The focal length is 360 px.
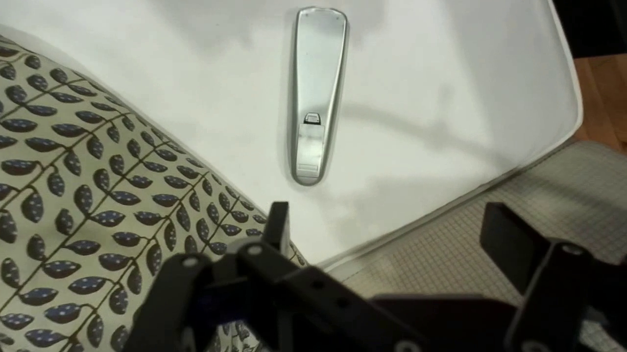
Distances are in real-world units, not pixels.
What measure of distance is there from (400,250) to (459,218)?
7.3 cm

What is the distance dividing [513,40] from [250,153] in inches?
10.92

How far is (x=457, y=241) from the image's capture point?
0.375 m

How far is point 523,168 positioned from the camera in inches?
15.59

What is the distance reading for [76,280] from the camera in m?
0.247

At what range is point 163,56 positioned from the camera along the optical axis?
13.11 inches

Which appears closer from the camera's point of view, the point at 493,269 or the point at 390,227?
the point at 493,269

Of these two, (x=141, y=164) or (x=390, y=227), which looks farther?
(x=390, y=227)

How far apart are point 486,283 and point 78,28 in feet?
1.425

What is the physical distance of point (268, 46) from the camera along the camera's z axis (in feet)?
1.101

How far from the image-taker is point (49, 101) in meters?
0.281

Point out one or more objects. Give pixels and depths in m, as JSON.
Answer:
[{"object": "remote control", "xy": [318, 69], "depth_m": 0.338}, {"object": "armrest", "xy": [436, 254], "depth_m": 0.376}]

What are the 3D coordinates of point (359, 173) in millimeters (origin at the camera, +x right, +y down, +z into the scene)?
(46, -4, 381)

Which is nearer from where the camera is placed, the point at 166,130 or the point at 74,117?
the point at 74,117

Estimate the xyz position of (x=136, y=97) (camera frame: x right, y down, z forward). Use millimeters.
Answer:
(-170, -77, 341)

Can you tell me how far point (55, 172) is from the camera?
0.259 metres

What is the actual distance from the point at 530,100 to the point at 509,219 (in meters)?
0.286

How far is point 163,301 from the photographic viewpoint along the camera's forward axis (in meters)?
0.092
